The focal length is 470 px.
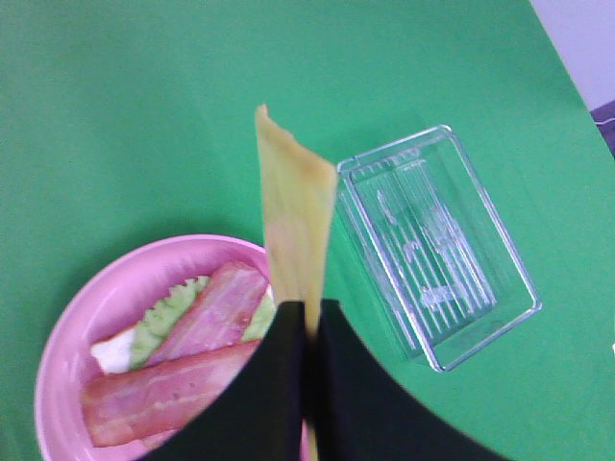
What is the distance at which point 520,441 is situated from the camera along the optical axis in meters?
0.457

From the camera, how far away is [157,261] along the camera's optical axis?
1.184ft

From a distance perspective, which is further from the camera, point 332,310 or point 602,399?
point 602,399

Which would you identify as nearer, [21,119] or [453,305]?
[21,119]

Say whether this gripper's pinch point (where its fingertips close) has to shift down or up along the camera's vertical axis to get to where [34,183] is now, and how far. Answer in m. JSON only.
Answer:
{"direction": "up", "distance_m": 0.051}

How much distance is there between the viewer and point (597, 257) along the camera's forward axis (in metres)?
0.558

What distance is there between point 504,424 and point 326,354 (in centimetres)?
44.6

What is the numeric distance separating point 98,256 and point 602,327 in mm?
527

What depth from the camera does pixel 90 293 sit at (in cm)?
32.9

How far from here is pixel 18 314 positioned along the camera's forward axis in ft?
1.097

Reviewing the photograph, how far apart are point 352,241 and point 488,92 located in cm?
26.9

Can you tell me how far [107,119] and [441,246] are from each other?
33.2cm

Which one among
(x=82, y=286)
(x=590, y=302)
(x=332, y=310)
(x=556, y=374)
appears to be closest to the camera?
(x=332, y=310)

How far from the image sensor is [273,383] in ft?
0.262

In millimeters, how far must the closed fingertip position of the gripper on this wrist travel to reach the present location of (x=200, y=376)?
242

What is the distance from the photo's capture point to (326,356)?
89mm

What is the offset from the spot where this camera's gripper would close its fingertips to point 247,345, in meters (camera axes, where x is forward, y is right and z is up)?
(0.232, -0.043, -0.069)

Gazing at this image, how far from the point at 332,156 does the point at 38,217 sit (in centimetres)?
25.5

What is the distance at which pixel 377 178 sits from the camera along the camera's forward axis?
0.472 m

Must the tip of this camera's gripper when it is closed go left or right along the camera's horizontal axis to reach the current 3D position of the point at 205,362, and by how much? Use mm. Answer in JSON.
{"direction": "left", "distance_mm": 71}

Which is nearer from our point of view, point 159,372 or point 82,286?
point 159,372

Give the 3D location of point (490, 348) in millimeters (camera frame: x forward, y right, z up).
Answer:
(472, 182, -137)

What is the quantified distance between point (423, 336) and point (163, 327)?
0.205 metres

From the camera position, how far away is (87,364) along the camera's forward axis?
0.335m

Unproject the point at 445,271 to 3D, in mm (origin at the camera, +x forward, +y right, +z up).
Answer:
(473, 139, -61)

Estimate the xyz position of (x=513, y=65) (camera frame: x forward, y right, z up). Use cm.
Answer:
(59.1, 25.6, 17.8)

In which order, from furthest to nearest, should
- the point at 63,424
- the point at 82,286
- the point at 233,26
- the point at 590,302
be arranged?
1. the point at 590,302
2. the point at 233,26
3. the point at 82,286
4. the point at 63,424
